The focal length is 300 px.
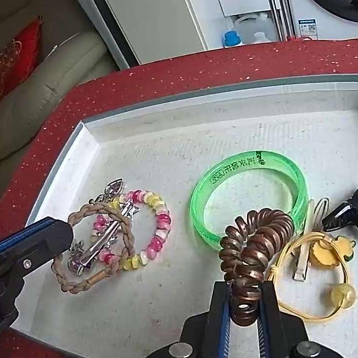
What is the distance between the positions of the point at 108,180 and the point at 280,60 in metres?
0.215

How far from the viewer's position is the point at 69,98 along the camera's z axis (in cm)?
46.8

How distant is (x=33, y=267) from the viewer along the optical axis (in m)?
0.149

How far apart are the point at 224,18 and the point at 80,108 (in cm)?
93.7

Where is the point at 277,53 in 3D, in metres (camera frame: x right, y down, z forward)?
(0.104, -0.146, 0.312)

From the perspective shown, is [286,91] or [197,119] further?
[197,119]

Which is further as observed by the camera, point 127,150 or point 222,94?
point 127,150

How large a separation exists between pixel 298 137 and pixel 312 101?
1.37 inches

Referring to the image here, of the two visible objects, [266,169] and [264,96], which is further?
[264,96]

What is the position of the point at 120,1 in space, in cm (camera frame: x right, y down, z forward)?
(-21.2, -57.2, 85.0)

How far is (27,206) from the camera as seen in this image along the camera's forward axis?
0.330 m

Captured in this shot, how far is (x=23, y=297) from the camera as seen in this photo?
0.218 m

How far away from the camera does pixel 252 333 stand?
0.472ft

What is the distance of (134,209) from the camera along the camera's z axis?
0.764ft

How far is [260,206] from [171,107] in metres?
0.127

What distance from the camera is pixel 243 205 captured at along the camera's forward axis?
196 millimetres

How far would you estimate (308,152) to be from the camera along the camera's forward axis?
202 millimetres
